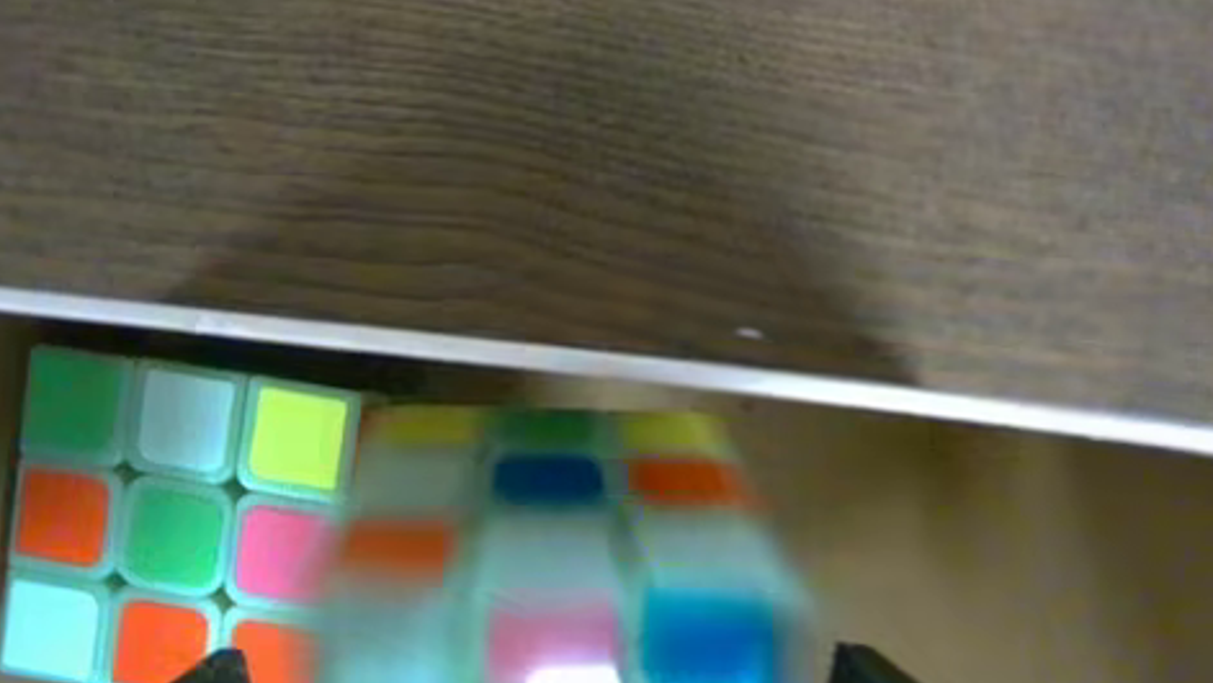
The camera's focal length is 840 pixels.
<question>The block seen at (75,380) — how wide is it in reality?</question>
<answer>17 millimeters</answer>
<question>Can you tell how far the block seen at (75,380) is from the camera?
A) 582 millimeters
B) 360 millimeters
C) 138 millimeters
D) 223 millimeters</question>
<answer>C)</answer>
